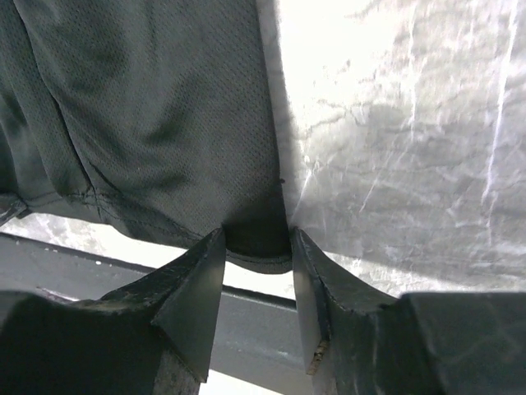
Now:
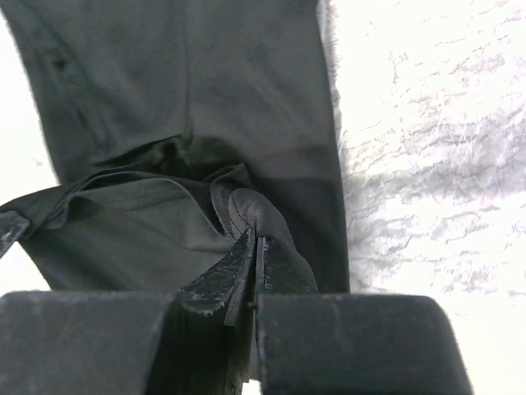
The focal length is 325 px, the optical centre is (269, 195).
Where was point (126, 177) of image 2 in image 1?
out of view
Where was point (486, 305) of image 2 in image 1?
out of view
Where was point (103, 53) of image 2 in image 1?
out of view
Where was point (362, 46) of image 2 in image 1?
out of view
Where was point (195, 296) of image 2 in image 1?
on the gripper
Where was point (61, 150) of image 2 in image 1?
out of view
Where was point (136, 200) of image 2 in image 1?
out of view
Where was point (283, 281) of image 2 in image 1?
on the gripper
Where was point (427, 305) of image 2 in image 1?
on the gripper
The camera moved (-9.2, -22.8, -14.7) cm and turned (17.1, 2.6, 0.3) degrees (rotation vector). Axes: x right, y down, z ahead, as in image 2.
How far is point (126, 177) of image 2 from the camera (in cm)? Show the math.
Match in image 1: out of view, so can't triangulate
Depth by eye ≈ 20.6 cm
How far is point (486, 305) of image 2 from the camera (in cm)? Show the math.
Match in image 1: out of view, so can't triangulate
Depth by eye ≈ 18.8 cm
